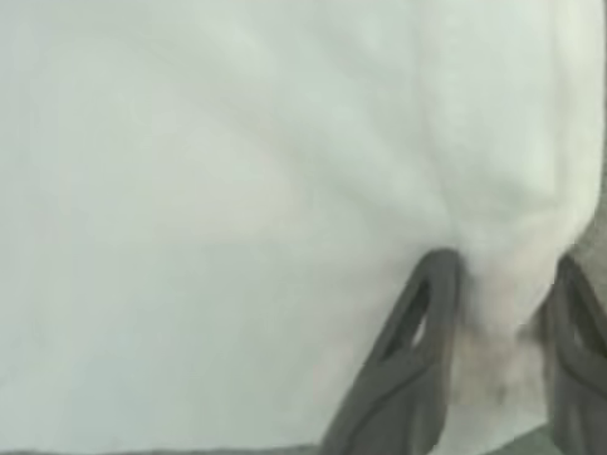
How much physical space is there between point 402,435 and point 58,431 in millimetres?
77

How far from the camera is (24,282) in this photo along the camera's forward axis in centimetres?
11.6

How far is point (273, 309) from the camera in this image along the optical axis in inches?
4.10

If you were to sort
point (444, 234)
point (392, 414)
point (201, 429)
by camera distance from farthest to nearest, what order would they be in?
point (201, 429) → point (444, 234) → point (392, 414)

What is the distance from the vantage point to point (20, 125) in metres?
0.110

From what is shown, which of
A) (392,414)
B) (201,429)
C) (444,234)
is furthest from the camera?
(201,429)

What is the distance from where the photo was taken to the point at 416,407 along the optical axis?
0.071 m

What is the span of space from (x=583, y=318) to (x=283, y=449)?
0.194 ft

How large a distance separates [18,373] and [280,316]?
0.159 ft

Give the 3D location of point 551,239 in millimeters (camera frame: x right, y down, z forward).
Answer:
(36, 2, 86)

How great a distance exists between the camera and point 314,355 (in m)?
0.103

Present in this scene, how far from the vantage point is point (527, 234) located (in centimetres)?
8.6

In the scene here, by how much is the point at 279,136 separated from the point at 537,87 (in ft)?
0.127

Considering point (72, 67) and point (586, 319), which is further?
point (72, 67)

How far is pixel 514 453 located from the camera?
99mm

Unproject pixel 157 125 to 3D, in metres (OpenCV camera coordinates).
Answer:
(-0.021, -0.016, 0.103)

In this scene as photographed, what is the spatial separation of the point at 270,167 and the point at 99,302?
0.037 m

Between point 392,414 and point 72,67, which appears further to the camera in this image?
point 72,67

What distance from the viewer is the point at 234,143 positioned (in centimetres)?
9.9

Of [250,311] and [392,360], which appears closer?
[392,360]

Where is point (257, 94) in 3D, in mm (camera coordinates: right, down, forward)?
(-6, -20, 96)

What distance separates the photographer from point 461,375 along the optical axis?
9.4 centimetres

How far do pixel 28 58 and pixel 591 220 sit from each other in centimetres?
8.9
